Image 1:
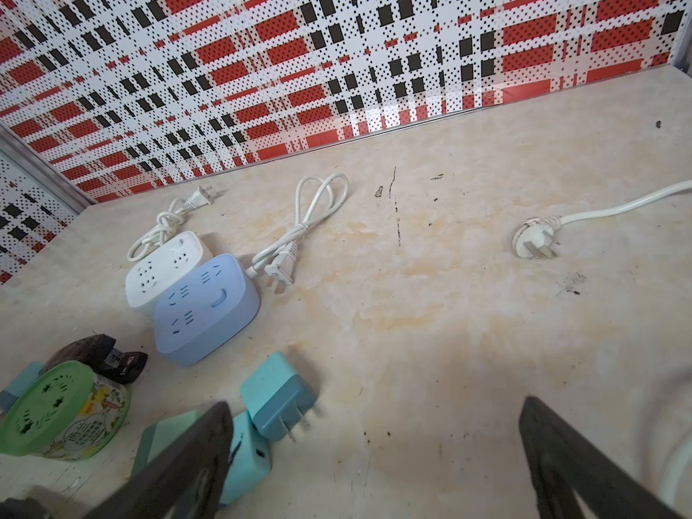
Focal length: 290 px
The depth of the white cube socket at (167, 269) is 0.38 metres.
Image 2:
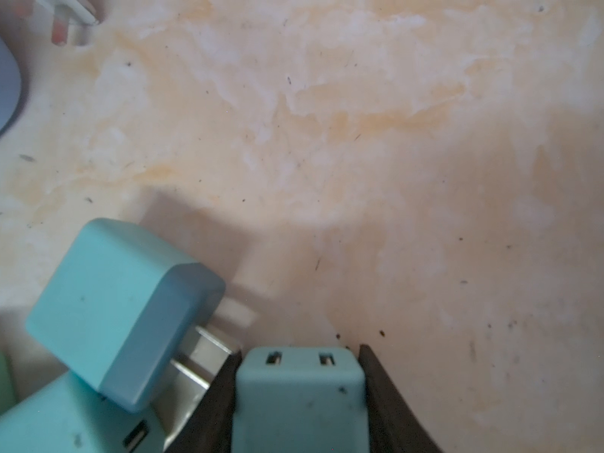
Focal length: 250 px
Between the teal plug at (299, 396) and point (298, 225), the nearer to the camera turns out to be the teal plug at (299, 396).
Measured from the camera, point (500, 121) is 0.11 metres away.
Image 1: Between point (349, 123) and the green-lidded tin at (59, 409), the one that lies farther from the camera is point (349, 123).
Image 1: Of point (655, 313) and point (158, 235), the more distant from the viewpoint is point (158, 235).
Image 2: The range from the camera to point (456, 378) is 0.10 metres.
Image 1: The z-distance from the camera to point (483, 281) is 0.24 metres.
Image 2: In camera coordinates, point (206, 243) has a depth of 0.10 metres.
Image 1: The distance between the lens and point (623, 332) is 0.18 metres.
